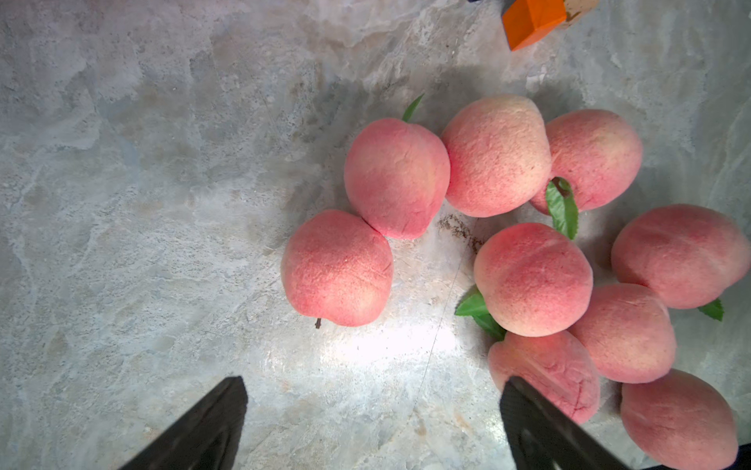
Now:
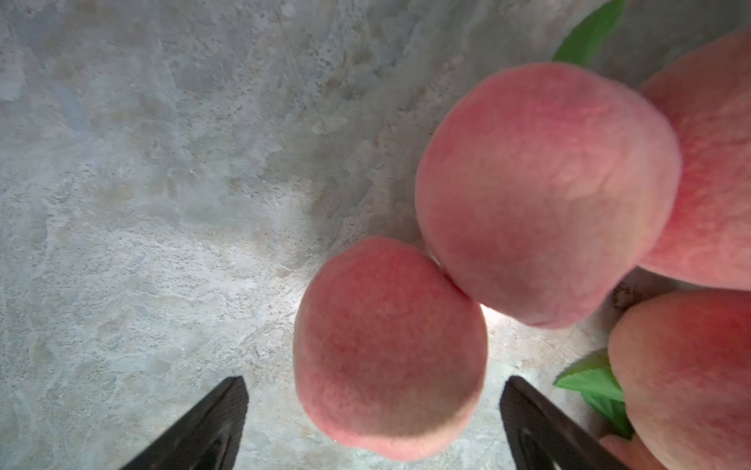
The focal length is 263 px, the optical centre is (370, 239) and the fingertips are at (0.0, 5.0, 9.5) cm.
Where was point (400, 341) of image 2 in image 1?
[340, 242]
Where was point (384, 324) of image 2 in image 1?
[332, 235]
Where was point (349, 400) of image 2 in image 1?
[316, 276]
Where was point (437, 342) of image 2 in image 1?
[359, 242]
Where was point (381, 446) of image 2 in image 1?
[335, 303]
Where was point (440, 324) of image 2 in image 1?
[360, 235]
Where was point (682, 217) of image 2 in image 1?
[459, 178]
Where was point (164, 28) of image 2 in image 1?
[197, 107]
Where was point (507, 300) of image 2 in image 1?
[384, 213]
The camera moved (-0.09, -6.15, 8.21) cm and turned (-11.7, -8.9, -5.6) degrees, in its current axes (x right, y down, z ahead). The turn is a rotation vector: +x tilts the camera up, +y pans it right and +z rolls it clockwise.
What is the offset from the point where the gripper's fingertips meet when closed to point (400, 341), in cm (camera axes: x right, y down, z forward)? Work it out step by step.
Same point in image 1: (340, 242)
Lens distortion: small
Corrected for the turn = (340, 242) rotated by (11.7, 8.9, 5.6) degrees = (383, 187)
Parallax in y = 187 - 341 = -154 px
Pixels from centre = 187 - 239 = -52 px
Depth = (focal length × move down - pixels from centre × move ahead) / parallax = (263 × (-6.15) - (-52) × 8.21) / (-154) = (-1617.45 - (-426.92)) / (-154) = -1190.53 / (-154) = 7.7 cm
Right of the camera ≈ 0.9 cm
Down from the camera ≈ 2.8 cm
Offset = (right, down, depth) - fingertips = (0.9, 2.8, 7.7) - (0.0, 5.0, 9.5) = (0.9, -2.2, -1.8) cm
Between the fingers? no
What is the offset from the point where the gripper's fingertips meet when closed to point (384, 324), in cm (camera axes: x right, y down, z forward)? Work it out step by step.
Same point in image 1: (332, 235)
Lens distortion: small
Corrected for the turn = (332, 235) rotated by (11.7, 8.9, 5.6) degrees = (376, 179)
Parallax in y = 179 - 324 = -145 px
Pixels from centre = 179 - 239 = -60 px
Depth = (focal length × move down - pixels from centre × move ahead) / parallax = (263 × (-6.15) - (-60) × 8.21) / (-145) = (-1617.45 - (-492.6)) / (-145) = -1124.85 / (-145) = 7.8 cm
Right of the camera ≈ 0.4 cm
Down from the camera ≈ 2.3 cm
Offset = (right, down, depth) - fingertips = (0.4, 2.3, 7.8) - (0.0, 5.0, 9.5) = (0.4, -2.7, -1.7) cm
Between the fingers? no
